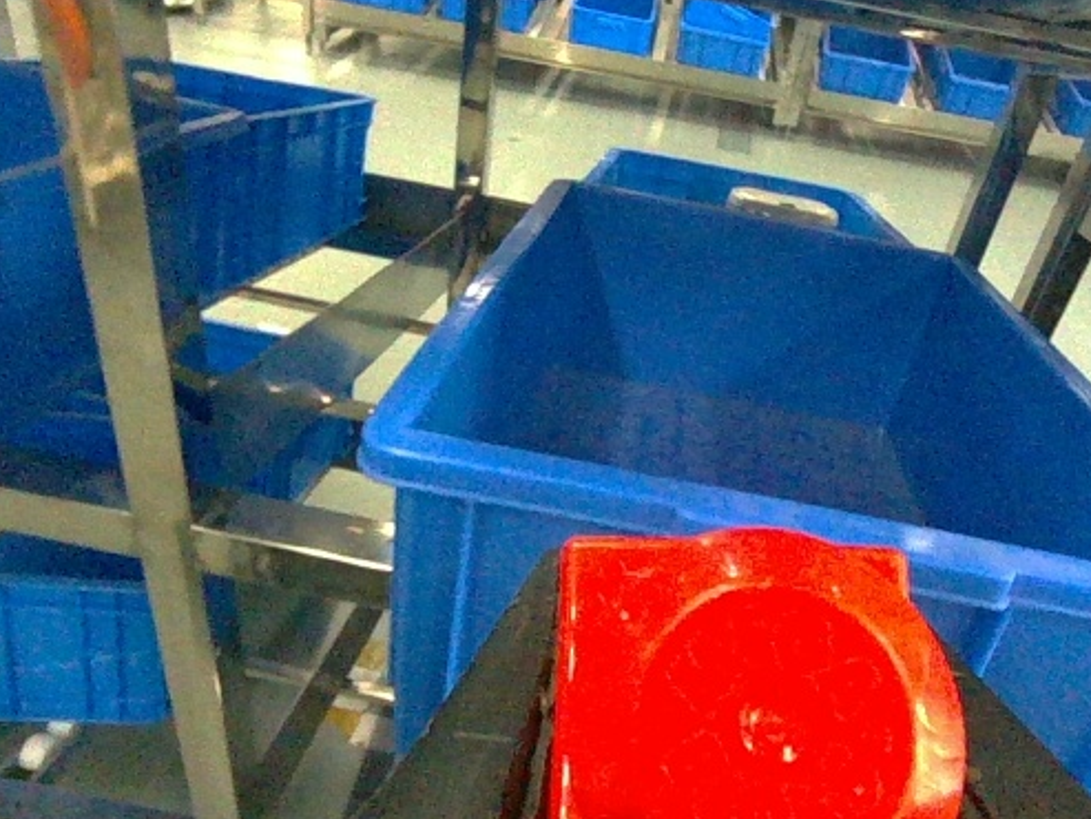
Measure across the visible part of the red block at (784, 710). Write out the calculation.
True size ≈ 3.1 cm
Opposite edges: (552, 710), (961, 710)
Apparent size = 961 - 552 = 409 px
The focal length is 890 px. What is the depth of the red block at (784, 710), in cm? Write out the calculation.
Depth = focal length · true size / apparent size = 890 · 3.1 / 409 = 6.7 cm
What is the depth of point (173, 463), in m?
0.50
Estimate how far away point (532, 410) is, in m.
0.69
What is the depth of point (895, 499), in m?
0.70
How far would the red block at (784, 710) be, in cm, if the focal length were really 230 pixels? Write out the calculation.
Depth = focal length · true size / apparent size = 230 · 3.1 / 409 = 1.7 cm
